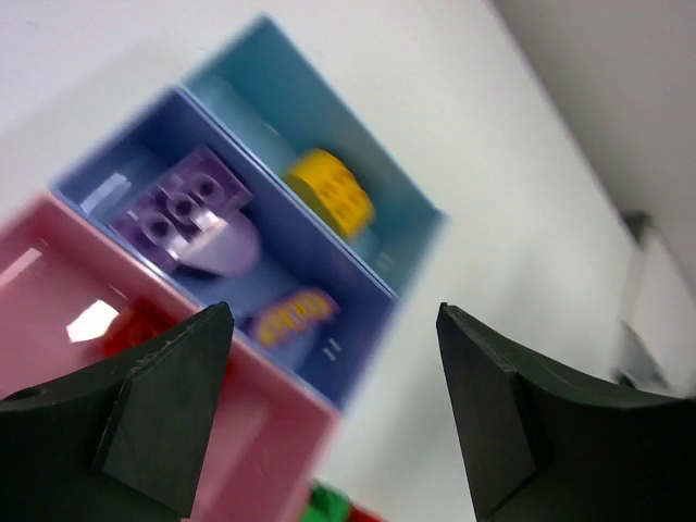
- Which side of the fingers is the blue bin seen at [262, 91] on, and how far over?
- left by 5.0 cm
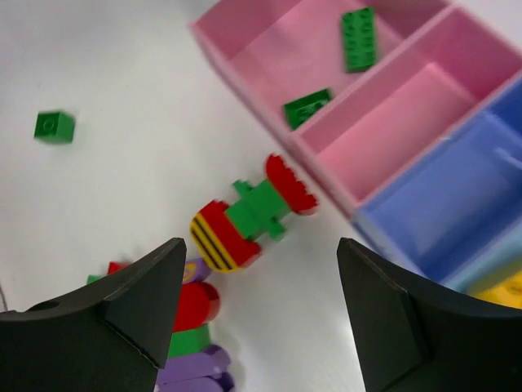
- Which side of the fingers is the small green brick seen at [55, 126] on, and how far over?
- left by 23.3 cm
